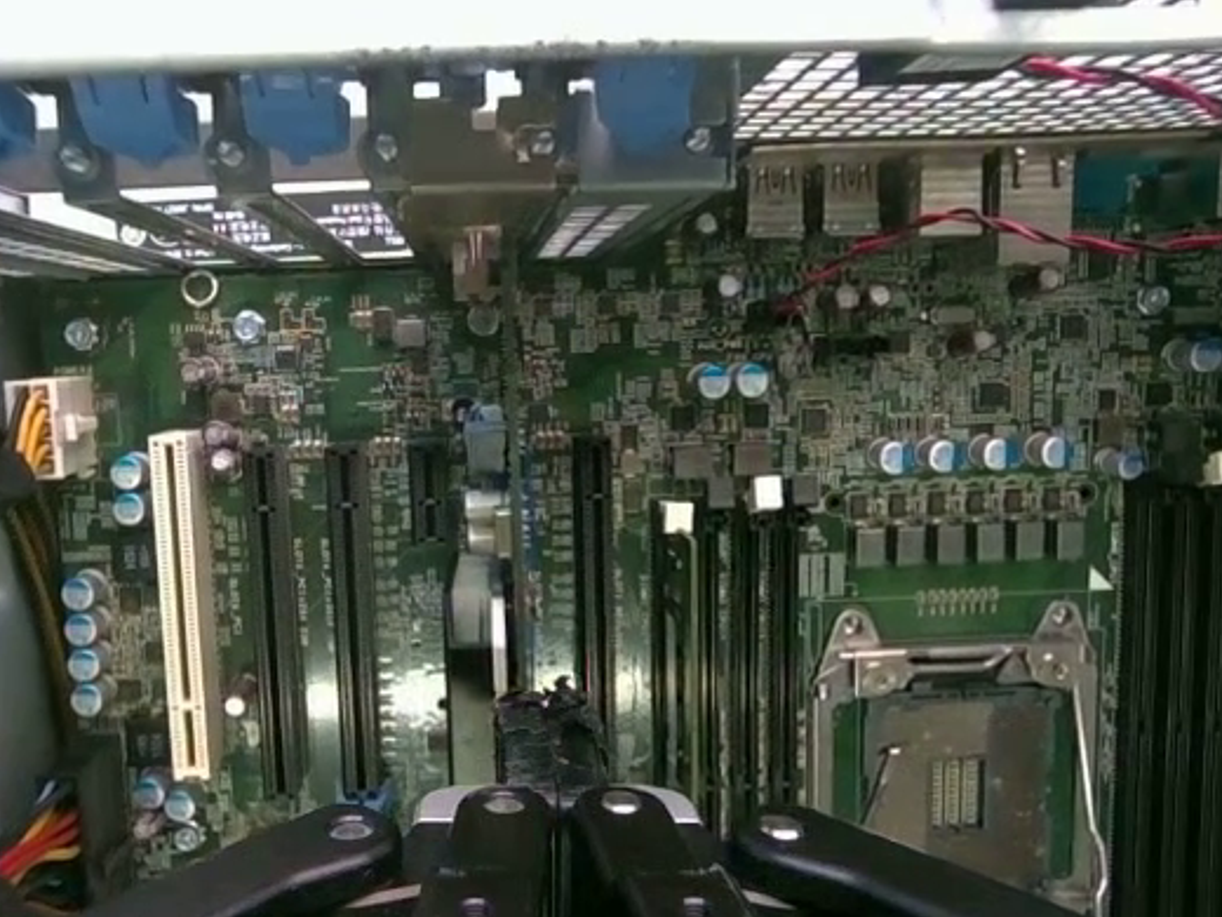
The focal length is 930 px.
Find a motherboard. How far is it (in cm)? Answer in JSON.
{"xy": [774, 504], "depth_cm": 21.7}
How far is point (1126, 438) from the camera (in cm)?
23.7
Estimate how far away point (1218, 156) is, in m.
0.209
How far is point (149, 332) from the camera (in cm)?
22.9
